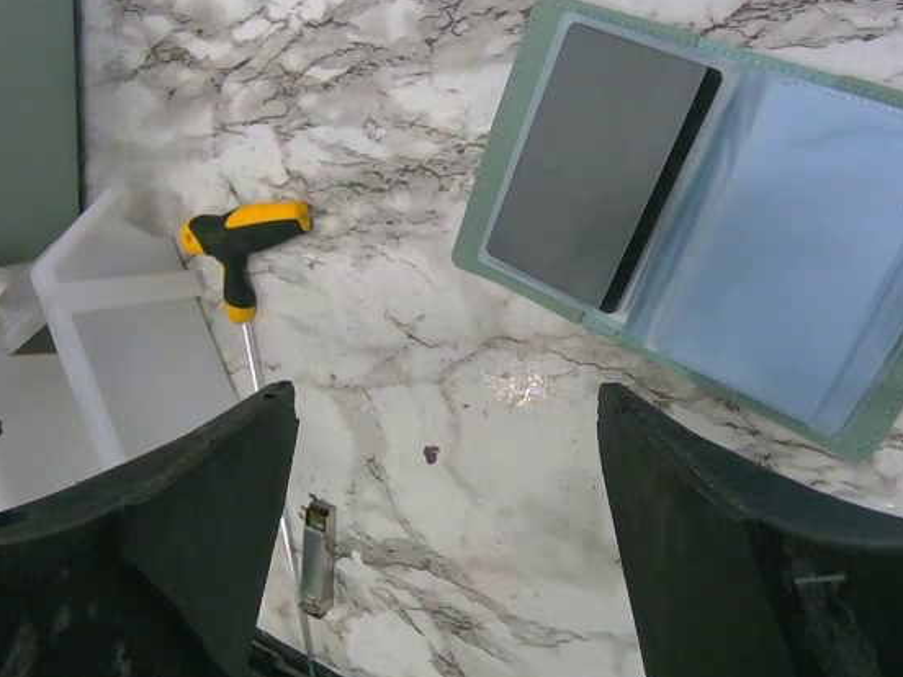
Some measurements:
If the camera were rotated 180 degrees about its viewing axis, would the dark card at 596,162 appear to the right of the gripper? No.
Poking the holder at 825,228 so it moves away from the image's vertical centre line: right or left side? Left.
